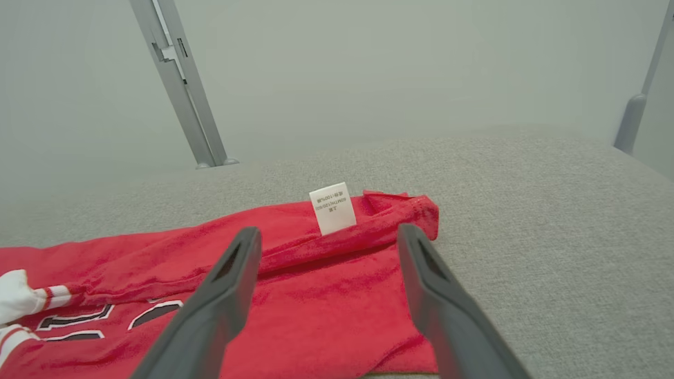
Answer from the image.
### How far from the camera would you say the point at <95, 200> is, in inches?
16.1

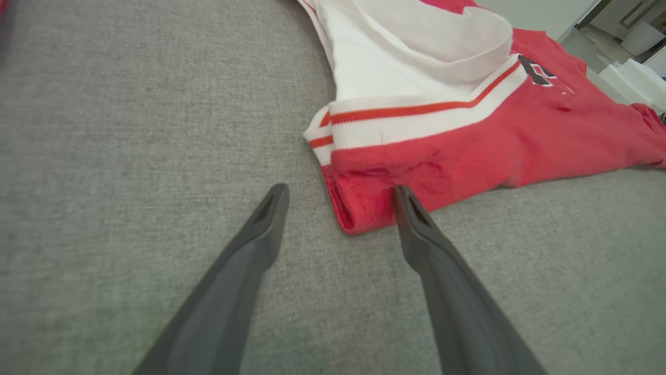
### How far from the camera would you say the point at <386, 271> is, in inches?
3.7

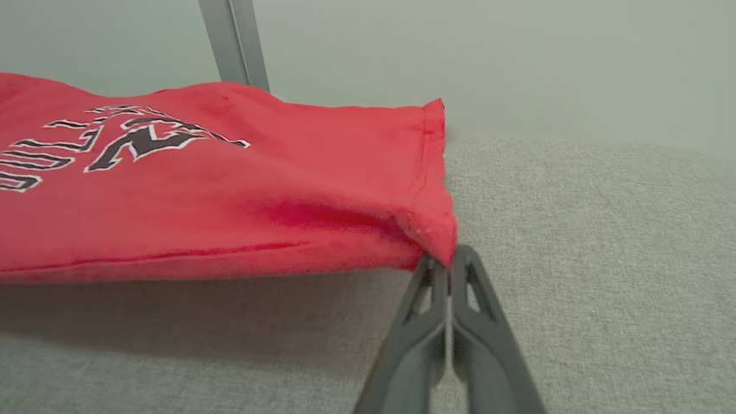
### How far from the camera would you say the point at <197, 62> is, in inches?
27.7

